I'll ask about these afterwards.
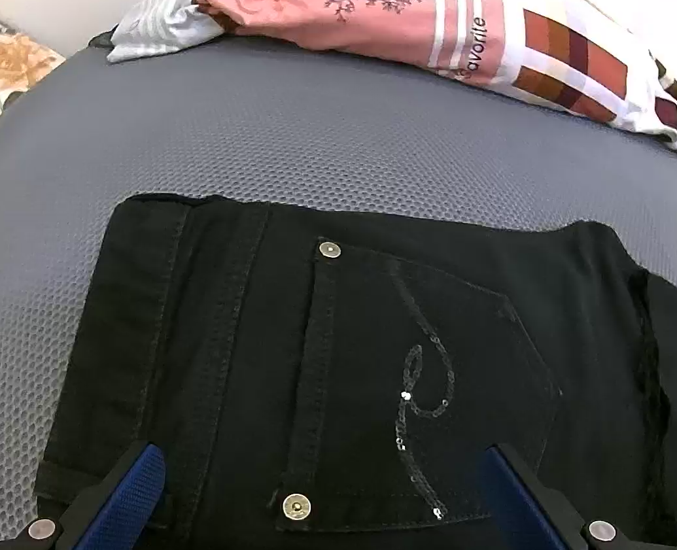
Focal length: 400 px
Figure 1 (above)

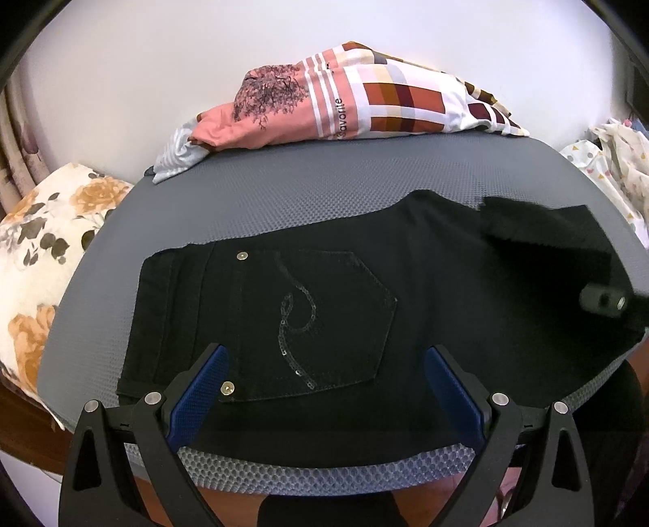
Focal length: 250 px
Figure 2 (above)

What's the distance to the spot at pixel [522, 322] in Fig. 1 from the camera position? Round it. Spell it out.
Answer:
Eight inches.
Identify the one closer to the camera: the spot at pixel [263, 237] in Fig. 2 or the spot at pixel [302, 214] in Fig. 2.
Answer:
The spot at pixel [263, 237] in Fig. 2.
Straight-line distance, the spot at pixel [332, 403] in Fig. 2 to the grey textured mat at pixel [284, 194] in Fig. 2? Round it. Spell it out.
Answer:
Eleven inches.
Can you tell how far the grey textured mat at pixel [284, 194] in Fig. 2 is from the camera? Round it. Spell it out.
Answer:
Thirteen inches.
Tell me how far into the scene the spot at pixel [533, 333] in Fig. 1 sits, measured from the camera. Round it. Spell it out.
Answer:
Seven inches.
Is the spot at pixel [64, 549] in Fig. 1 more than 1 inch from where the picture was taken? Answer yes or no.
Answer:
Yes.
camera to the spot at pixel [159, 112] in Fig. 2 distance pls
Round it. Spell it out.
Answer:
Eighteen inches.
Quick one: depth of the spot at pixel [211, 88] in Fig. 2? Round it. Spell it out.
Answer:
Seventeen inches.
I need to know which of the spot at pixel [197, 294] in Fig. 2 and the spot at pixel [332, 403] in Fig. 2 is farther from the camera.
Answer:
The spot at pixel [197, 294] in Fig. 2.
